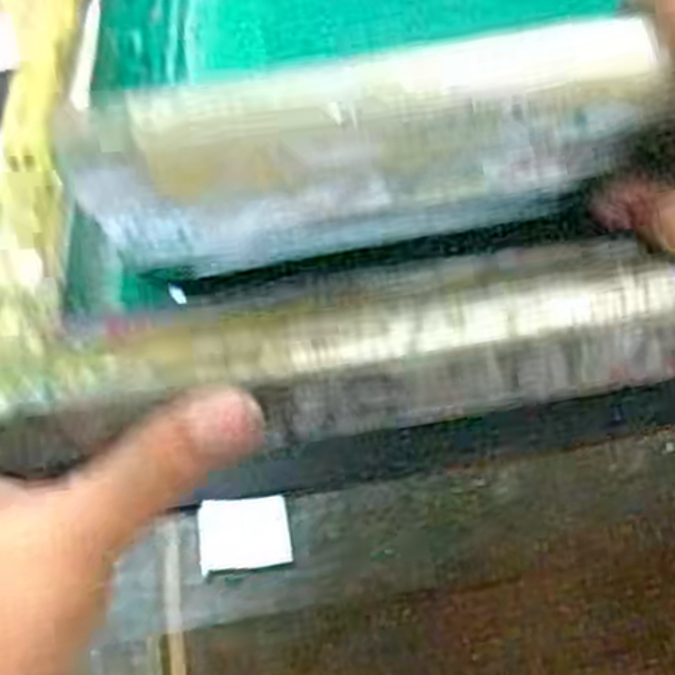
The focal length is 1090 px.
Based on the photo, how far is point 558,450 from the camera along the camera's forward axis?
19.41 inches

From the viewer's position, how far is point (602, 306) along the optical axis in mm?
313

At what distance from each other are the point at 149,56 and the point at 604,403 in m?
0.256

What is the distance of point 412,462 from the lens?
1.633ft

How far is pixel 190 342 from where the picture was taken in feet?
1.065

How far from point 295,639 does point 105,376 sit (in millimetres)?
204

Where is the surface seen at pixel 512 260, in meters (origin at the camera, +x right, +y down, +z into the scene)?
(0.054, -0.024, 0.335)

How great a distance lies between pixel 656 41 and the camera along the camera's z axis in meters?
0.279

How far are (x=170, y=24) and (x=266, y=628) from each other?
10.67 inches

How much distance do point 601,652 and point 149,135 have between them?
314mm

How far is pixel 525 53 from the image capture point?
28.5cm

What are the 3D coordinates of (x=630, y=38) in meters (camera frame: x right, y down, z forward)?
(0.078, -0.080, 0.280)

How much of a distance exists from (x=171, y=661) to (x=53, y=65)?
0.247 m

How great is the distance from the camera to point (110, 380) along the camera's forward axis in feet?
1.050

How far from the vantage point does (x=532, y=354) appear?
0.326 m

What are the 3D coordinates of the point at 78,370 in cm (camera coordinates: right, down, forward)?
(-7.1, 0.8, 32.2)

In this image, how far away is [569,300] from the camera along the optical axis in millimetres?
315

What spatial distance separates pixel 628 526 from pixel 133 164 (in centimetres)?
30.1
